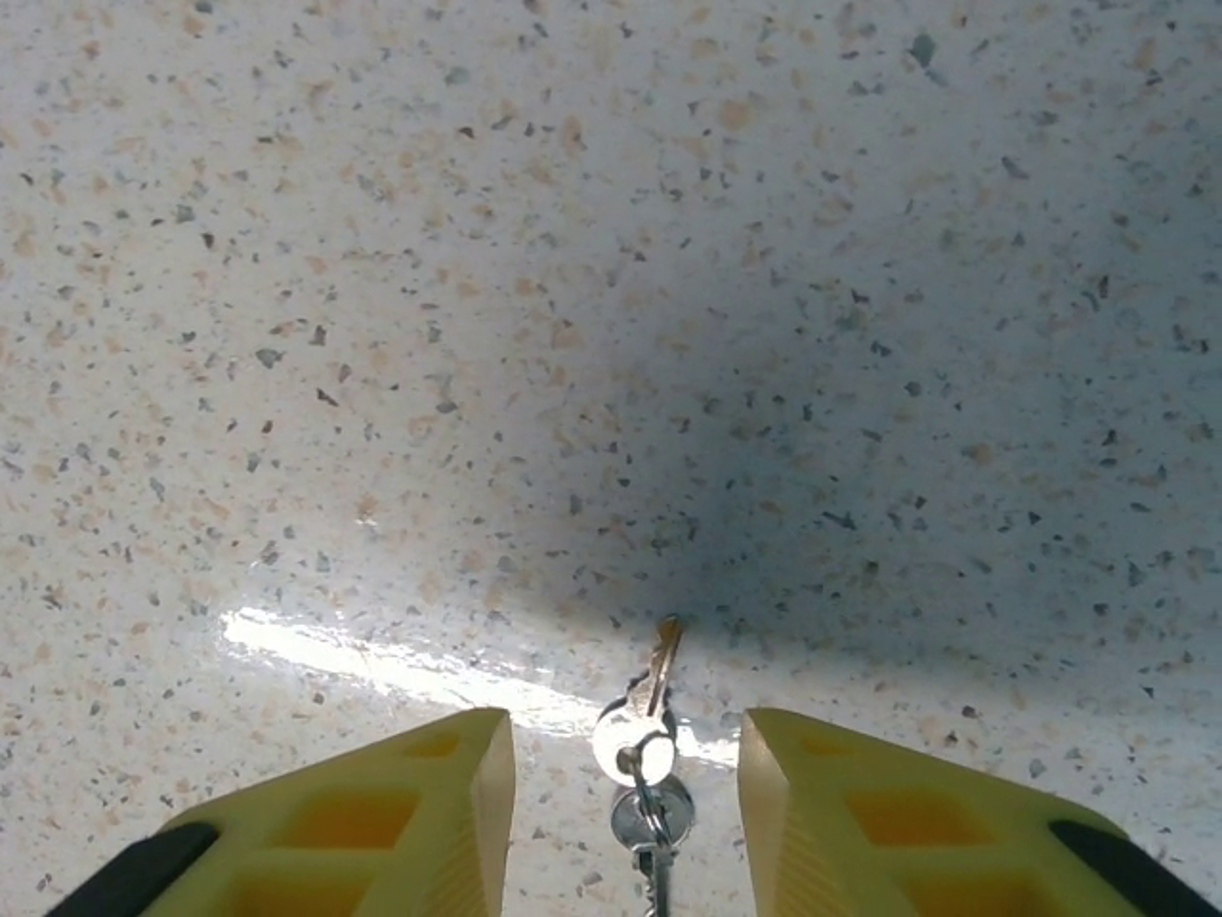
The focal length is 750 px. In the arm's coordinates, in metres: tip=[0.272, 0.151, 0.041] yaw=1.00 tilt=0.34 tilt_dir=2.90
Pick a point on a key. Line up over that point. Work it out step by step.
Key: at (652, 717)
Going straight down, the gripper lands at: (646, 647)
Offset right in the picture ≈ 0.000 m
Offset up in the picture ≈ -0.012 m
Picture right, in the arm's axes = (cos(yaw), sin(yaw)) = (cos(1.00), sin(1.00)) = (0.540, 0.841)
Picture up, in the arm's axes = (-sin(yaw), cos(yaw)) = (-0.841, 0.540)
Move = offset right * picture right + offset up * picture up = 0.000 * (0.540, 0.841) + (-0.012) * (-0.841, 0.540) = (0.010, -0.006) m
New position = tip + move = (0.272, 0.151) + (0.010, -0.006) = (0.282, 0.145) m
Distance to move = sqrt(0.010^2 + (-0.006)^2) = 0.012 m
Lined up before moving (within 0.02 m)? 0.012 < 0.02, so yes
